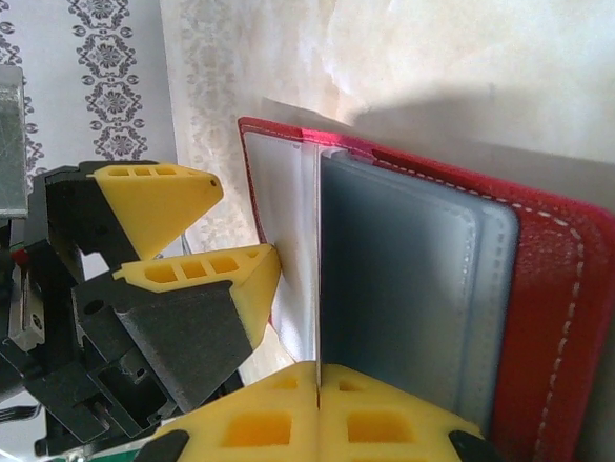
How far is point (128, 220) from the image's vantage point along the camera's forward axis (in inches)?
8.62

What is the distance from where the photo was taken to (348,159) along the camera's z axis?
0.104 meters

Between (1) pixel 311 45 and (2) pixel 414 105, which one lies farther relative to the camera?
(1) pixel 311 45

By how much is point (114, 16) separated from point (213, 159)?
35.8cm

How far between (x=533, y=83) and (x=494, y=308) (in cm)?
3.6

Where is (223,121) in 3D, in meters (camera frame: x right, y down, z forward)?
(-0.054, -0.071, 0.268)

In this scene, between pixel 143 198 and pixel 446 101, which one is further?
pixel 143 198

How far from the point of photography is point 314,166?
0.408ft

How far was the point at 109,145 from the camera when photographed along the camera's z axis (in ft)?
1.923

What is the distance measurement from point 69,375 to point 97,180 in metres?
0.098

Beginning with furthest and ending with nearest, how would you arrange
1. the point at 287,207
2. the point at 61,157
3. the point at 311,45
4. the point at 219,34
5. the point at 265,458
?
the point at 61,157 > the point at 219,34 > the point at 287,207 > the point at 311,45 > the point at 265,458

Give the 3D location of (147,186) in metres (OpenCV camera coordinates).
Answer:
(-0.083, -0.023, 0.215)

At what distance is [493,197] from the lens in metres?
0.068

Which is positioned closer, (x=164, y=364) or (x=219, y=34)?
(x=164, y=364)

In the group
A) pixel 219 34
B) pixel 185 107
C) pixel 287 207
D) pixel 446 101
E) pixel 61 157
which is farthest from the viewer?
pixel 61 157

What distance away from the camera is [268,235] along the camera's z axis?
0.608 ft

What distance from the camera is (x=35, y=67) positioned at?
20.61 inches

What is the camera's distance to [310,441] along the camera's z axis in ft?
0.202

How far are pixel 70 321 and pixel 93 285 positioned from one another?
0.030 metres

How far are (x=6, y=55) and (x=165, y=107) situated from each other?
18.9cm

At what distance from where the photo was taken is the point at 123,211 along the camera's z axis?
215mm

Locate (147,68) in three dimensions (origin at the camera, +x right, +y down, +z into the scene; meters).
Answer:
(-0.220, -0.223, 0.570)

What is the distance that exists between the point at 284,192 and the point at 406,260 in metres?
0.078
